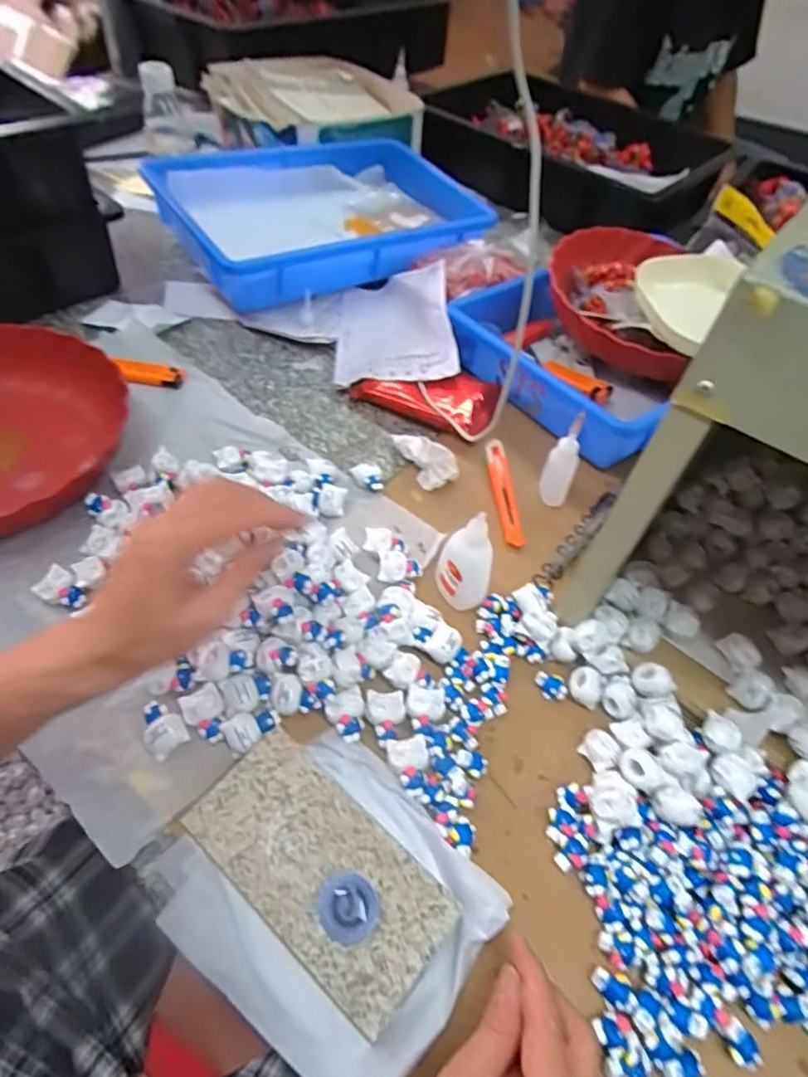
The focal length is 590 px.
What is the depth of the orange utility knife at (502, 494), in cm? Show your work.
Edge pixels: (491, 440), (515, 549)
Physical span parallel to the image plane ≈ 10.0 cm
Span in the image = sqrt((515 - 491)^2 + (549 - 440)^2) = 112 px
Distance = focal length * physical span / span in the image = 590 * 10.0 / 112 = 52.7 cm
